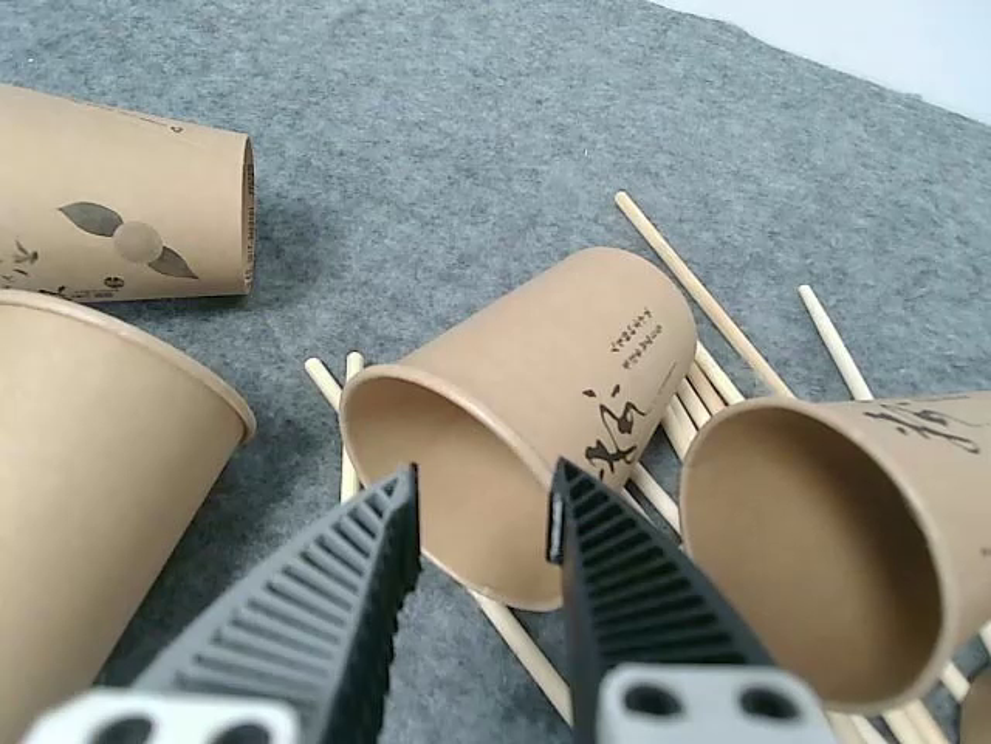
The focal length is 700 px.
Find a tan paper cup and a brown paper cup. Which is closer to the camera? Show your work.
Tan paper cup: pixel (569, 368), depth ≈ 15.4 cm
Brown paper cup: pixel (126, 205), depth ≈ 18.4 cm
Depths: 15.4 < 18.4
Closer to the camera: tan paper cup
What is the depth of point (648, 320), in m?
0.184
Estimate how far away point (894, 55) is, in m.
0.361
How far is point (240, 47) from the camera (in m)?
0.300
